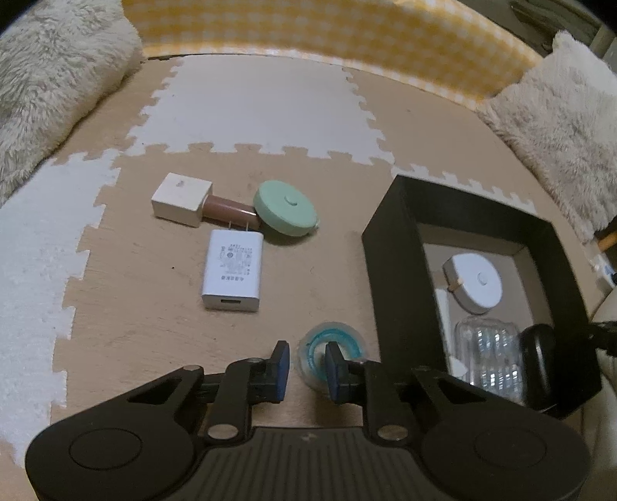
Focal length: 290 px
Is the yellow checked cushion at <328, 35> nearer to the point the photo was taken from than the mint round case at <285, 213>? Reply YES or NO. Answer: NO
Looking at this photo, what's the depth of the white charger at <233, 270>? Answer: Roughly 17.0cm
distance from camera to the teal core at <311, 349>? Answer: Roughly 17.3cm
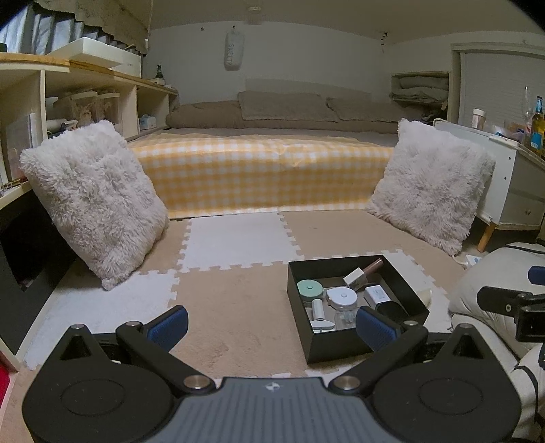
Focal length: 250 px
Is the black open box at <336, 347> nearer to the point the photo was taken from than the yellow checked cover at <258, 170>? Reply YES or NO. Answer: YES
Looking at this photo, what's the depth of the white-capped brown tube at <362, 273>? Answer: Roughly 46.6cm
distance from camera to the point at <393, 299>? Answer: Roughly 43.6cm
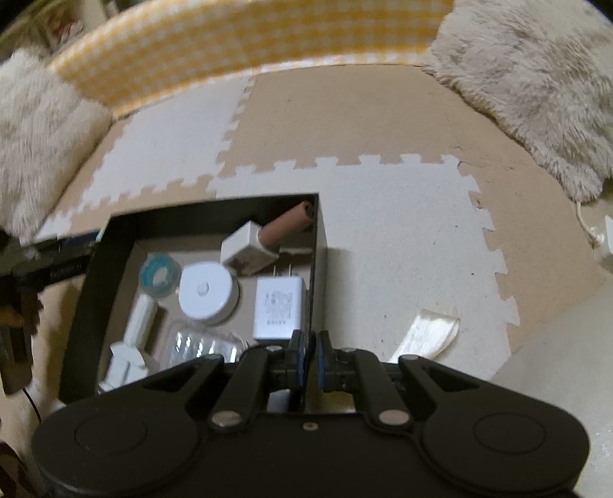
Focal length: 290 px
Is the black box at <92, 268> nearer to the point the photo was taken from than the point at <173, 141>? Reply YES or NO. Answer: YES
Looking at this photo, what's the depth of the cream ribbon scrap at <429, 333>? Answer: Roughly 18.7cm
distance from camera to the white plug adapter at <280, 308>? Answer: Roughly 19.9cm
